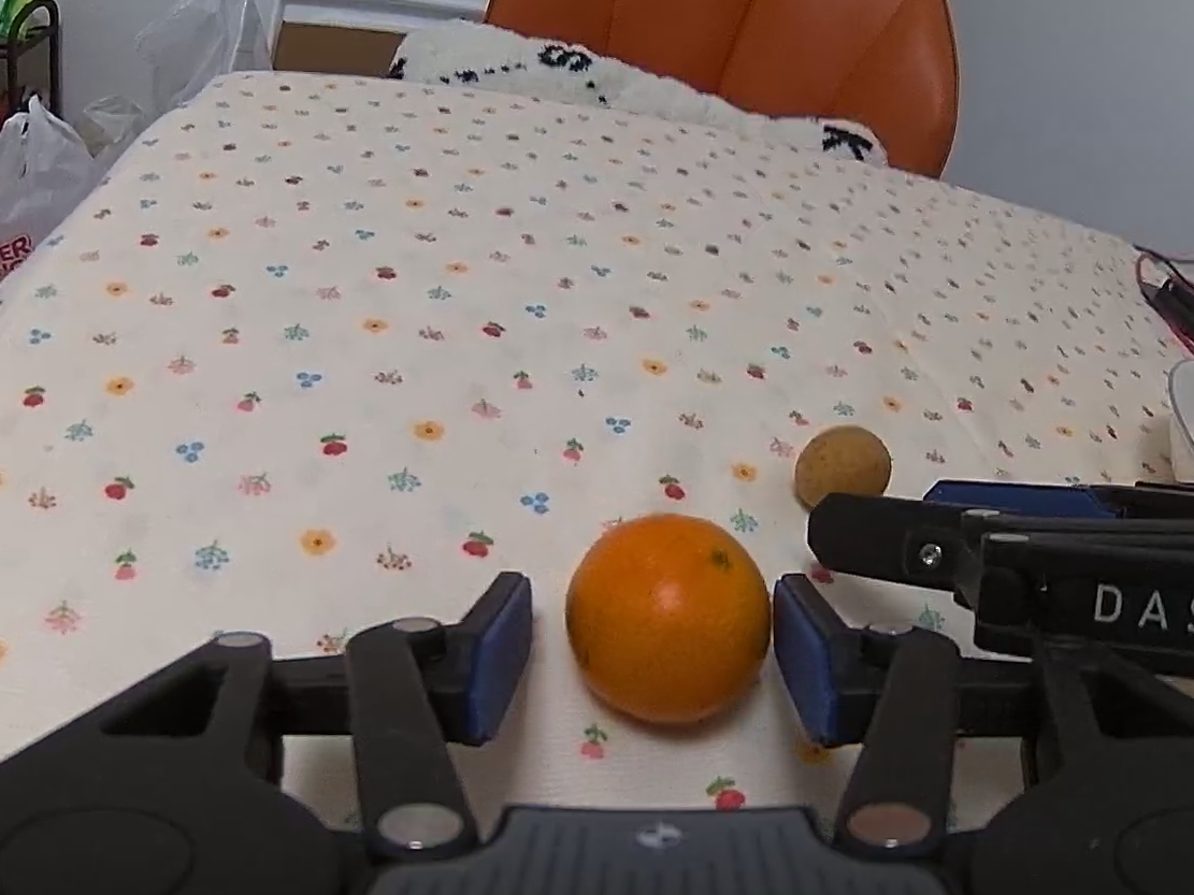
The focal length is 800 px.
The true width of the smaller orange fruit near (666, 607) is 0.038 metres.
